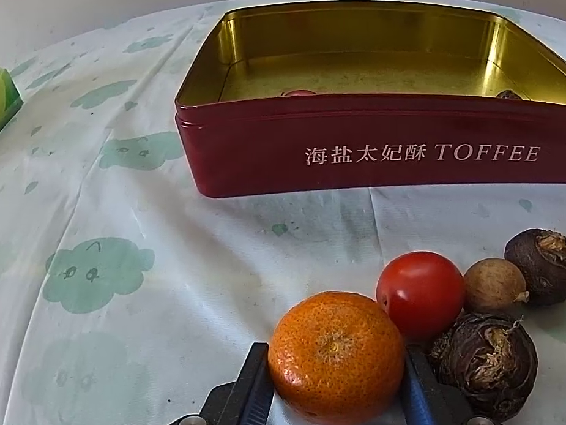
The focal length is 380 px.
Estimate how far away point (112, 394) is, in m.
0.118
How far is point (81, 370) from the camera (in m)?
0.123
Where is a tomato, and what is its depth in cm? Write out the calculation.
Location: (419, 290)
Edge pixels: (397, 257), (449, 326)
Apparent span = √((449 − 397)² + (326 − 257)²) = 86 px
Real span ≈ 2.9 cm
Distance from the camera = focal length × real span / apparent span = 380 × 2.9 / 86 = 12.8 cm
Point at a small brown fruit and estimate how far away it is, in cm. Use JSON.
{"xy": [541, 254], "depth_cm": 13.5}
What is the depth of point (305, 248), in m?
0.161
